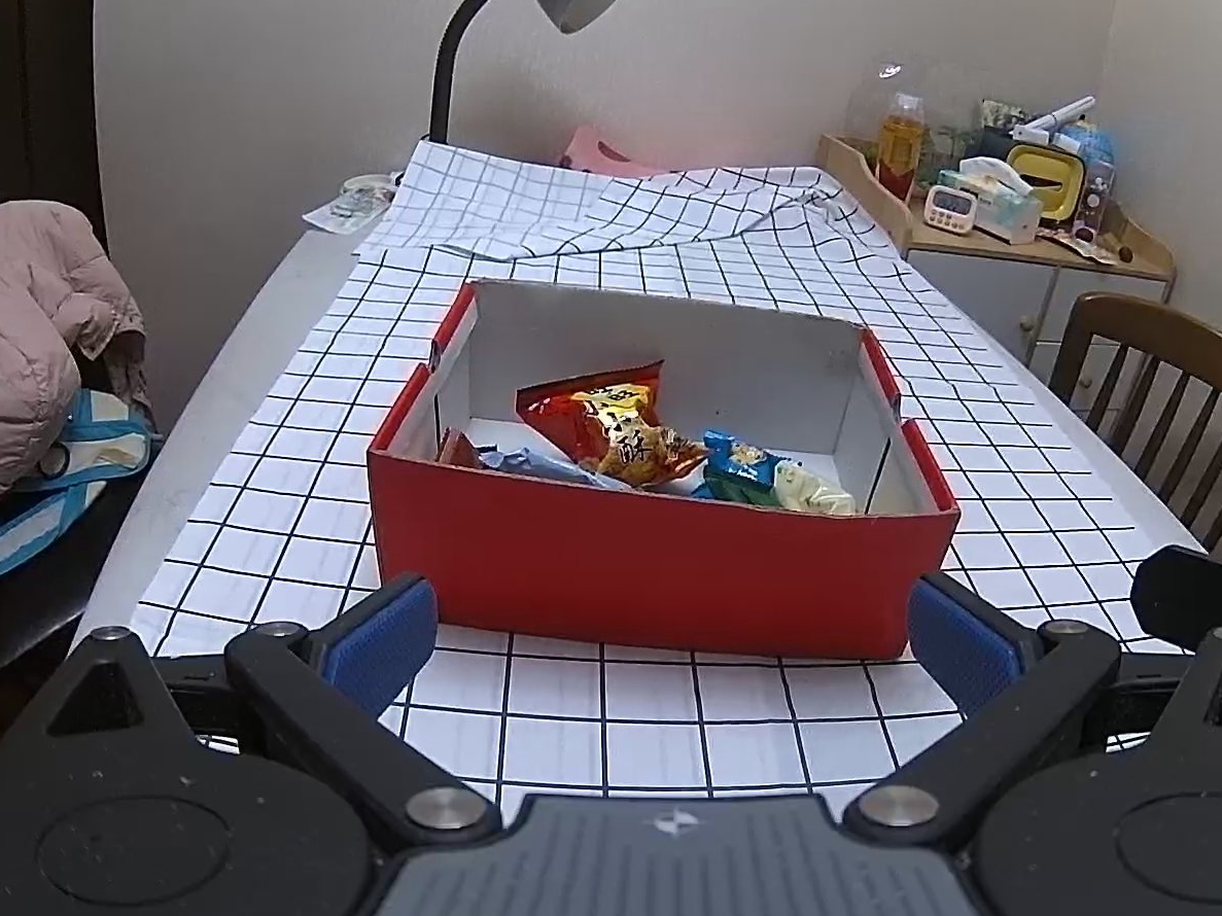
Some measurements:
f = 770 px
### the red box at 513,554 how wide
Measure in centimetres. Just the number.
28.1

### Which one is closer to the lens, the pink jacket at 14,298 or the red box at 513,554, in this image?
red box

